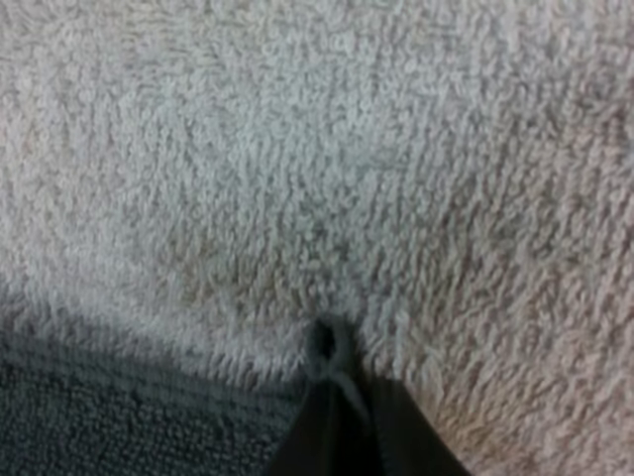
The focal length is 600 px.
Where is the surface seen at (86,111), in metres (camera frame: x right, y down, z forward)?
(-0.050, -0.029, 0.129)

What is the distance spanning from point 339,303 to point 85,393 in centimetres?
6.7

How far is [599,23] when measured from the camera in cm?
9.5

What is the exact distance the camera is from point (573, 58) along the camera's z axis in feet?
0.322

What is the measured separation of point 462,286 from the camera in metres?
0.114

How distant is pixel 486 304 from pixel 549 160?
0.095 feet

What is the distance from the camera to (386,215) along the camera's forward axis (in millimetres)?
115

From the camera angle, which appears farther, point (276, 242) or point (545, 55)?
point (276, 242)

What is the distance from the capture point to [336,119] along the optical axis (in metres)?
0.115

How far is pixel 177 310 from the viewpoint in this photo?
0.138m

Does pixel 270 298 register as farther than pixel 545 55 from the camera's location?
Yes

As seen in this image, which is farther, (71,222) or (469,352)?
(71,222)

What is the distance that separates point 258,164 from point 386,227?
0.095ft

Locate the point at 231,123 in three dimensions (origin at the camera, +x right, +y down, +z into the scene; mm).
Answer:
(-19, -25, 121)

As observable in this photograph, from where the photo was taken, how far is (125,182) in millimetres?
133

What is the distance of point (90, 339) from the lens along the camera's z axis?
0.477 feet

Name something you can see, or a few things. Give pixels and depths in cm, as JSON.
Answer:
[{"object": "towel", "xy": [109, 416], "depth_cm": 14.3}]

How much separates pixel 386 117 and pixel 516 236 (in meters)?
0.032
